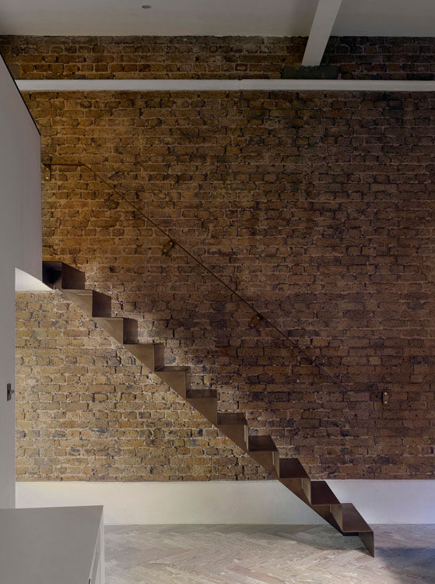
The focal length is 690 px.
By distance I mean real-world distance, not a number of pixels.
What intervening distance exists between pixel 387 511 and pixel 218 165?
358 centimetres

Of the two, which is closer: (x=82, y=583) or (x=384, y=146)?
(x=82, y=583)

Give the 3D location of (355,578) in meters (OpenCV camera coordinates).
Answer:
(1.00, 2.08, 5.02)

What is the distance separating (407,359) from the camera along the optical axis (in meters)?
6.42

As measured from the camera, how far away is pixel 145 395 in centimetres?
641

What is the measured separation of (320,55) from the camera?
20.2 ft

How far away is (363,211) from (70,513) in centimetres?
405

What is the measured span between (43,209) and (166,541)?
3.19 metres

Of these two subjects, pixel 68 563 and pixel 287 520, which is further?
pixel 287 520

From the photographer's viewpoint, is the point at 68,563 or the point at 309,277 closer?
the point at 68,563

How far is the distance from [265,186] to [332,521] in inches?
120

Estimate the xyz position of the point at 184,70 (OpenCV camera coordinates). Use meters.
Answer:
(-0.31, -2.09, 6.44)

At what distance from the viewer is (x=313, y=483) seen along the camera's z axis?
597 centimetres

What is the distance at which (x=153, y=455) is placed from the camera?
21.0 feet

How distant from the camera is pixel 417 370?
6416 millimetres

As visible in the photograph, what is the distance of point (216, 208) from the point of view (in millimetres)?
6425

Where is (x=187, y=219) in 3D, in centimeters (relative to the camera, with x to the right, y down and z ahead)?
(-28, -68, 642)

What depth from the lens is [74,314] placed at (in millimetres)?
6430

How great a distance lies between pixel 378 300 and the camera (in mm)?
6428

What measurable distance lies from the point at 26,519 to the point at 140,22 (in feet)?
14.8

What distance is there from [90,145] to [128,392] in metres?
2.34
